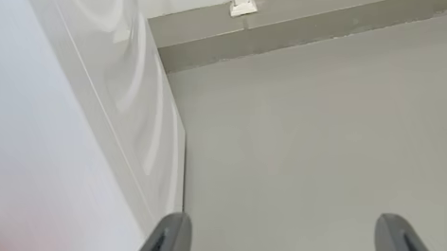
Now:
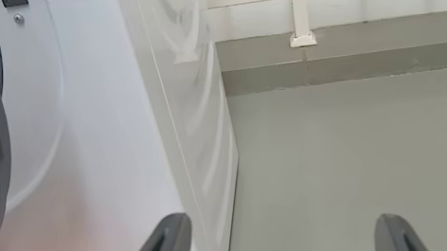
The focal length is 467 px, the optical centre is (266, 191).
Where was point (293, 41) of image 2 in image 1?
[233, 10]
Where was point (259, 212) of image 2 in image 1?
[211, 188]
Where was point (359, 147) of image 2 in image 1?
[307, 112]
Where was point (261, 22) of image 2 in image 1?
out of view
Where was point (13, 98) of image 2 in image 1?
out of view
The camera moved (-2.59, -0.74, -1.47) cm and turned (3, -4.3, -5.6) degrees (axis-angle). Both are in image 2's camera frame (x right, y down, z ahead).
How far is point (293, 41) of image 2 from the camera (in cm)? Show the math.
In image 1: (233, 10)
Lens distortion: small
Corrected for the turn = (233, 10) rotated by (-3, 4.3, 5.6) degrees = (285, 37)
Parallax in x = 285 − 293 = -8 px, too small to triangulate
Depth ≈ 136.2 cm
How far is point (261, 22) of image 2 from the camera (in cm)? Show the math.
In image 1: out of view, so can't triangulate
Depth ≈ 142.0 cm
